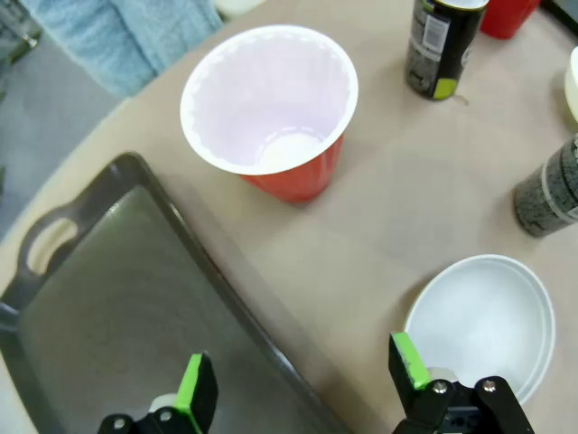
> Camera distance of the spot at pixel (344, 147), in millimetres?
I'd estimate 254 mm.
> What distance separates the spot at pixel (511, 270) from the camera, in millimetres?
Somewhere near 213 mm.
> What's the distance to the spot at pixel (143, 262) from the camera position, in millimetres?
244 mm or so.
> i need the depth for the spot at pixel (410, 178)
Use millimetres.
246 mm.
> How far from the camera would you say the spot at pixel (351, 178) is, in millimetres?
The spot at pixel (351, 178) sits about 249 mm away.
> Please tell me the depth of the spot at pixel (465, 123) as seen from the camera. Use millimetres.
Its depth is about 254 mm.
